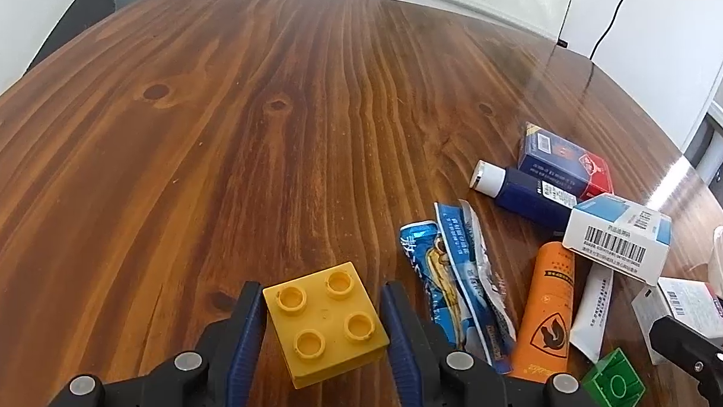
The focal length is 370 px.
Query: Wiping the photo from its right edge toward its left edge, which gets reached sooner, the yellow toy brick located at 330,330 or the red-and-blue pack?
Result: The red-and-blue pack.
Query: To centre the red-and-blue pack in the photo, should the red-and-blue pack be slid left or right, as seen from the camera?
Result: Left.
Query: Would an on-camera flash light the red-and-blue pack more strongly than the yellow toy brick located at 330,330?
Result: No.
Query: Would the yellow toy brick located at 330,330 need a longer hook than the red-and-blue pack to pull it in to the camera?
Result: No.
Query: Trimming the picture strip by strip from its bottom, does the yellow toy brick located at 330,330 survive longer than the red-and-blue pack?
Result: No.
